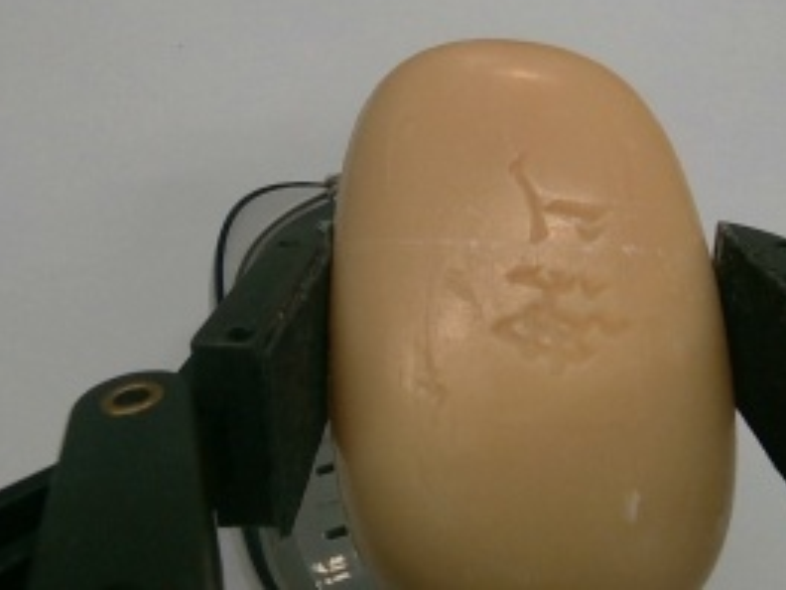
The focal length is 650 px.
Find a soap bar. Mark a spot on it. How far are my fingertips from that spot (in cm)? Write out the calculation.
Where the fingertips would meet: at (513, 275), depth ≈ 11.4 cm
Soap bar: at (534, 406), depth ≈ 7.5 cm
Ahead = object depth − fingertip depth = 7.5 − 11.4 = -3.9 cm
Right of the fingertips ≈ -0.1 cm
Down from the fingertips ≈ 1.3 cm
Straight-line distance = √(ahead² + right² + down²) = √((-3.9)² + (-0.1)² + 1.3²) = 4.1 cm
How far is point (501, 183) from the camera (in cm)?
8.6
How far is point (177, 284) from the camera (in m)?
0.229
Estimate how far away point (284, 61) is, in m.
0.293
